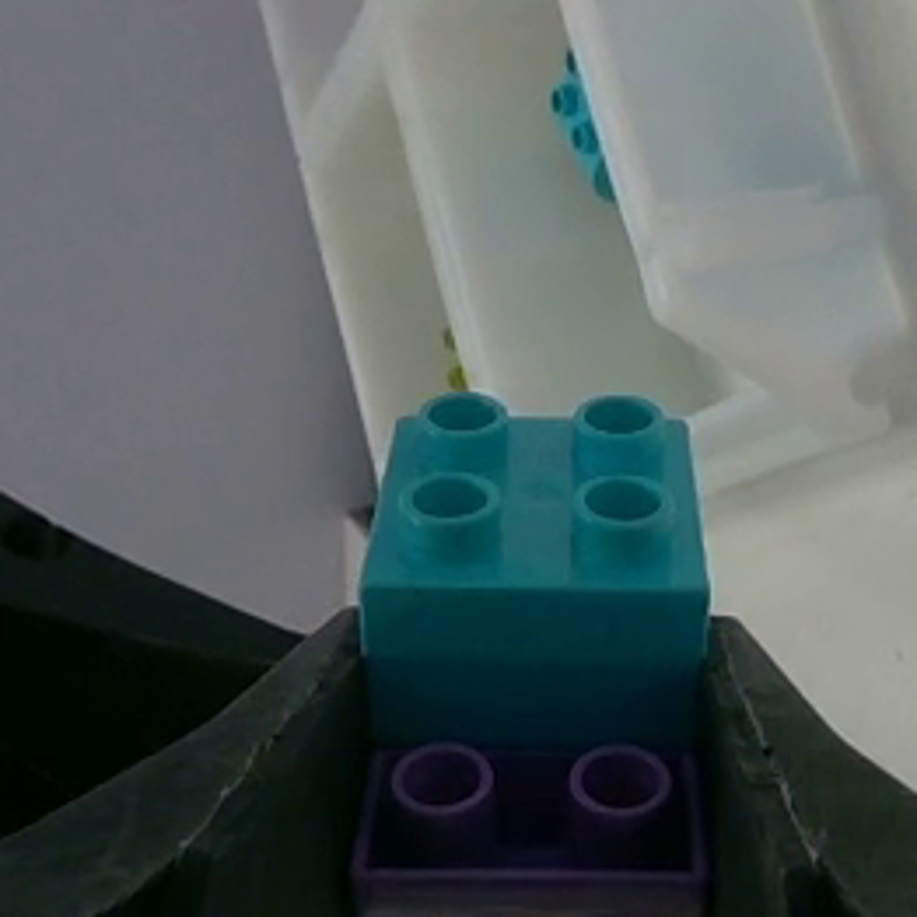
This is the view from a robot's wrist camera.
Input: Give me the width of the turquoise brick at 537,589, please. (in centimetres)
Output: 3.1 cm.
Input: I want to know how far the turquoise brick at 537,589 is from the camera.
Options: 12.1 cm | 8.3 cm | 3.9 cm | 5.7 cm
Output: 12.1 cm
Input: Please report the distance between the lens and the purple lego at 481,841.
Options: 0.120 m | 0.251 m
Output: 0.120 m
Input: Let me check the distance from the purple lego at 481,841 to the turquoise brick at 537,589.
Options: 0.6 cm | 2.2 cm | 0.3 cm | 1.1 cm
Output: 2.2 cm
